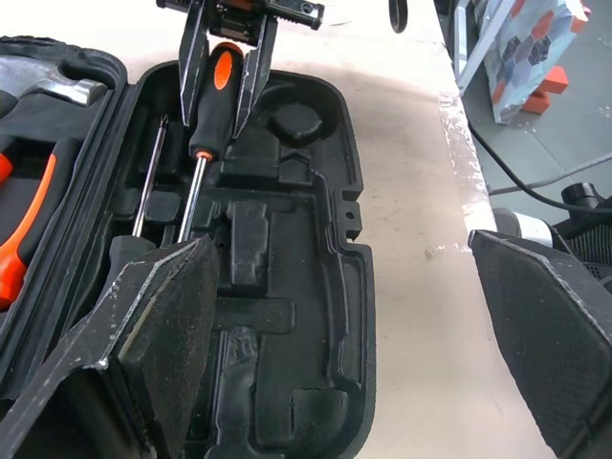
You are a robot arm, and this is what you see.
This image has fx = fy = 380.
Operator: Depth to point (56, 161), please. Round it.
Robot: 8 in
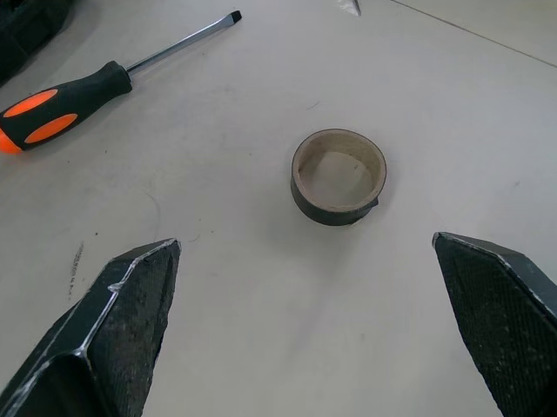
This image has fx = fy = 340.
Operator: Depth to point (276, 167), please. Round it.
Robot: 8 in
